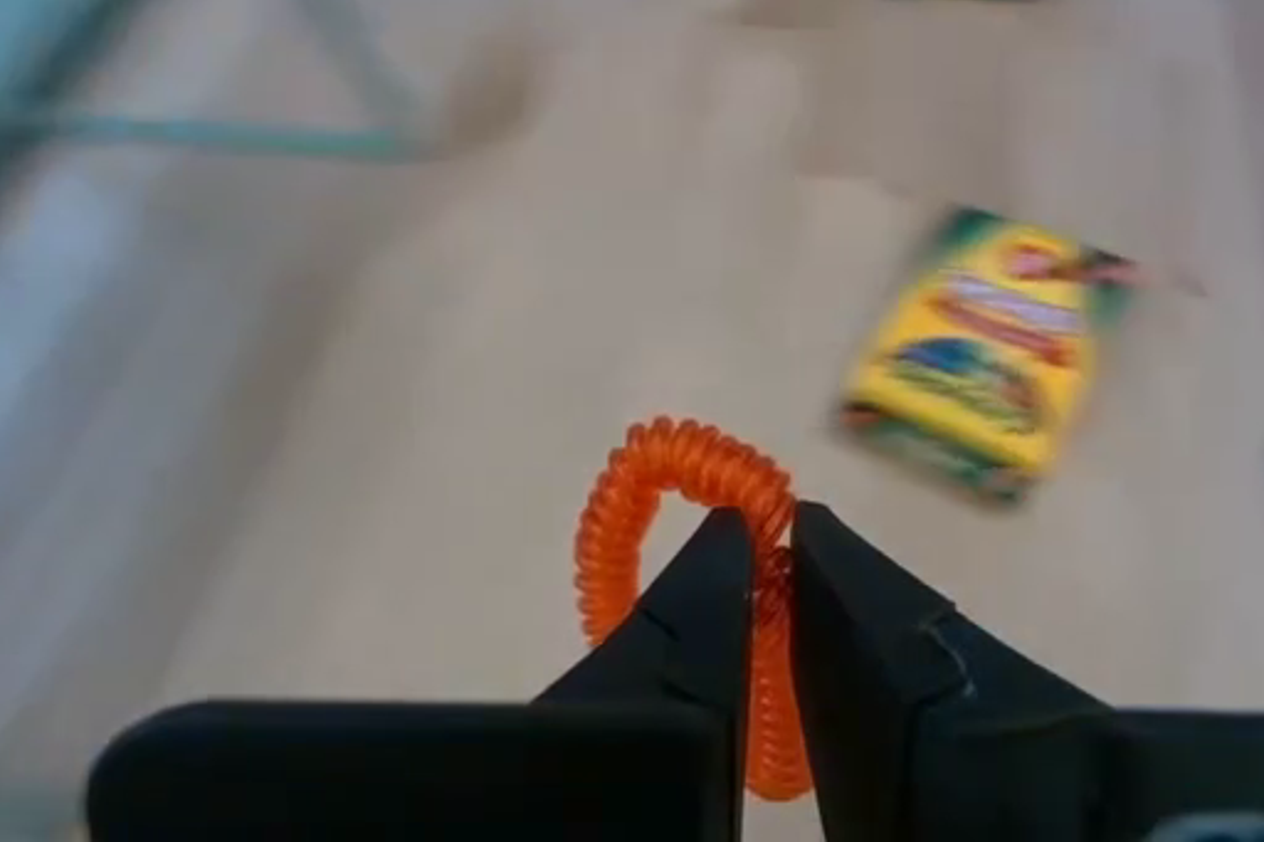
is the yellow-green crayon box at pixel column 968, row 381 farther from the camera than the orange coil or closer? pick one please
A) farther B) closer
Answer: A
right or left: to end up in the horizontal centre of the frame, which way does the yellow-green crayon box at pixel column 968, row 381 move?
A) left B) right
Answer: A
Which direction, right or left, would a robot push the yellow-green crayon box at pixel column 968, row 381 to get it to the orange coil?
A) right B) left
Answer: B
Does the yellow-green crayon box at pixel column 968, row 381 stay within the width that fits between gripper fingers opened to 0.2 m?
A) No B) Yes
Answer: B
